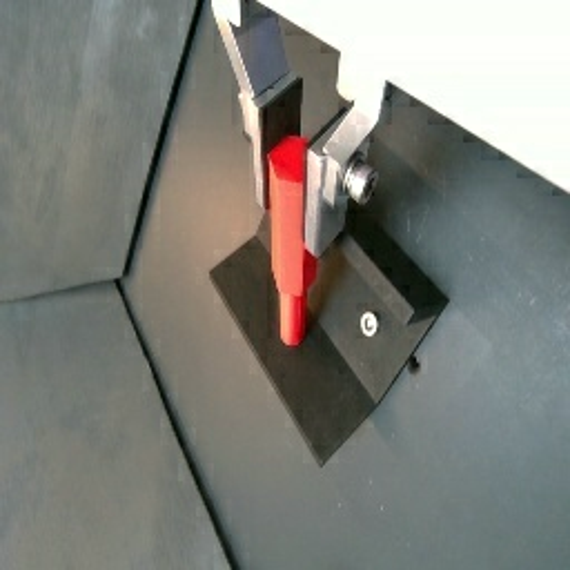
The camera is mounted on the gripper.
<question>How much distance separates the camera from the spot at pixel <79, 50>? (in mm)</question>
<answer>307 mm</answer>
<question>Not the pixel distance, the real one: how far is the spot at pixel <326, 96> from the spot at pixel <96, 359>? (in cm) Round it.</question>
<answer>31 cm</answer>
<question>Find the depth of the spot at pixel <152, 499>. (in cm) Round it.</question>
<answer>31 cm</answer>
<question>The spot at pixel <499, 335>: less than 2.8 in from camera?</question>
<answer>No</answer>
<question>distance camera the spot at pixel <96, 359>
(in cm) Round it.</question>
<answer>37 cm</answer>
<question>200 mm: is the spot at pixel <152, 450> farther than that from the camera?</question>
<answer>Yes</answer>
